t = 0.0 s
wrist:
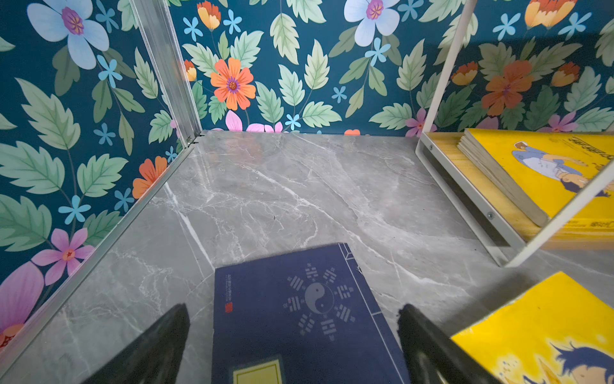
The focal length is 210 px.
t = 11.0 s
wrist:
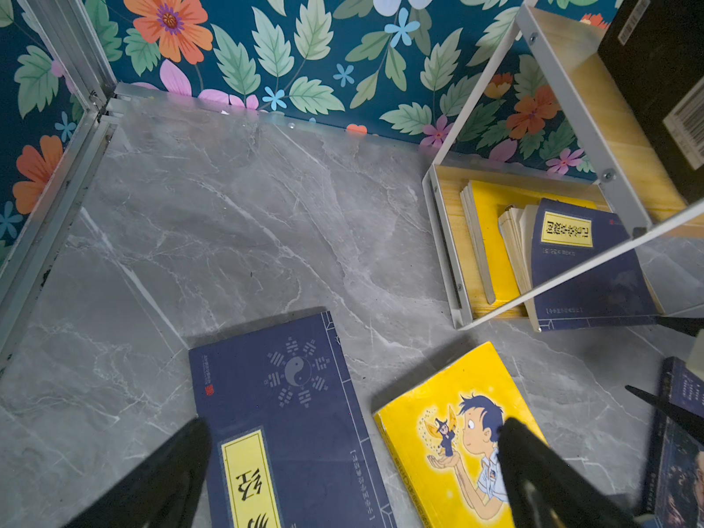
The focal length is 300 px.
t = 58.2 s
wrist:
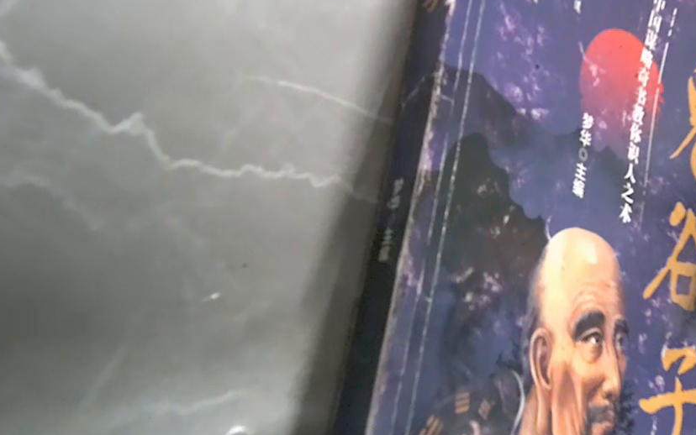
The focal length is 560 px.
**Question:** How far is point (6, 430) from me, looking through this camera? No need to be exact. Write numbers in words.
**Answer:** Three inches.

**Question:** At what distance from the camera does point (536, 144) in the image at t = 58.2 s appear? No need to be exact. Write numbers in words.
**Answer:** Five inches.

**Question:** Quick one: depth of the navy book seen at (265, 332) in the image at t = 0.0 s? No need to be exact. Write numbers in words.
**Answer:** Six inches.

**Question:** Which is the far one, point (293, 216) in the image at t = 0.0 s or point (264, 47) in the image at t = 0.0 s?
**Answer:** Point (264, 47) in the image at t = 0.0 s.

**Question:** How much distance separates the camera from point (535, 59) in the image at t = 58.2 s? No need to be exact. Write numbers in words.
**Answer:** Five inches.

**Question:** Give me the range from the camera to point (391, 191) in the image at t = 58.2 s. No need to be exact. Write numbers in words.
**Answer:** Four inches.

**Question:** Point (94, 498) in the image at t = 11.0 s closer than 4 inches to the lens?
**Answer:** No.

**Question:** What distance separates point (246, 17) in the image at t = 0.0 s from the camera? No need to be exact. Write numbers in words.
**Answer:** Fourteen inches.

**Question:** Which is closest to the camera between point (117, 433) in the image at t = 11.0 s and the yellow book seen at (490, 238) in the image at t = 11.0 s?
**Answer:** Point (117, 433) in the image at t = 11.0 s.

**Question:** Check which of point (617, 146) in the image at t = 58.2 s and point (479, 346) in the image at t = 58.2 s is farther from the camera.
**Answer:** Point (617, 146) in the image at t = 58.2 s.

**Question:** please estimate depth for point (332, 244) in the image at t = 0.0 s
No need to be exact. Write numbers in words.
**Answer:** Nine inches.

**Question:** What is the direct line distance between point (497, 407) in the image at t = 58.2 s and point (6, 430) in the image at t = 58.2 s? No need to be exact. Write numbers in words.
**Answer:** Three inches.

